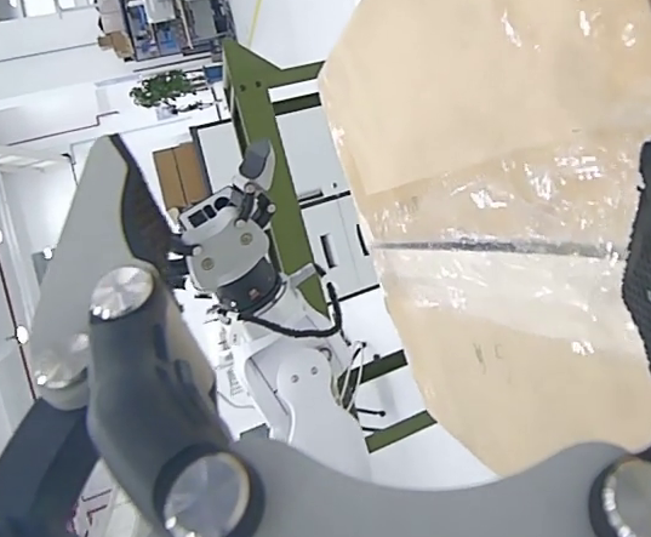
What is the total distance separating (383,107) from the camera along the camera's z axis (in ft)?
0.861

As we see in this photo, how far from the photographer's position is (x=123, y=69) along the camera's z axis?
5.390 metres

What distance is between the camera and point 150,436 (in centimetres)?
7.6

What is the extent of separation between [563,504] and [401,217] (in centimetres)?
24.0

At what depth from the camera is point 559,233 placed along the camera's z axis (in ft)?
0.502

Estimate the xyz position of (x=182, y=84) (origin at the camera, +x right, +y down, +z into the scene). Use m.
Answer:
(-1.352, -1.677, 5.446)

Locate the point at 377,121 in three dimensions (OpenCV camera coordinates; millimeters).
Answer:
(22, -70, 278)

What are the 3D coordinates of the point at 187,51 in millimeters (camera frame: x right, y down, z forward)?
(-1288, -1923, 5240)

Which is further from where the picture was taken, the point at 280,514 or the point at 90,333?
the point at 90,333

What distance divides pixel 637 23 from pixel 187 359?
0.316 feet

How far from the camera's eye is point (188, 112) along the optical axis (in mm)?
5800

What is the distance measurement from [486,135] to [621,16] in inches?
2.82

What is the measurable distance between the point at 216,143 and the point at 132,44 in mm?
4015

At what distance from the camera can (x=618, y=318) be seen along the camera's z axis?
0.143m

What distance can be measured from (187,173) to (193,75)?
396.4cm

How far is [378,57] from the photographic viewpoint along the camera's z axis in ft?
0.805

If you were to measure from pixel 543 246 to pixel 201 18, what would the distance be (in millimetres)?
5444

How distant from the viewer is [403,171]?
0.266m

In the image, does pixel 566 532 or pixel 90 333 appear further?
pixel 90 333

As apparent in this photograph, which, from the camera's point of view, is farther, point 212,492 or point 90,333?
point 90,333

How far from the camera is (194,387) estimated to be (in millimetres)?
85
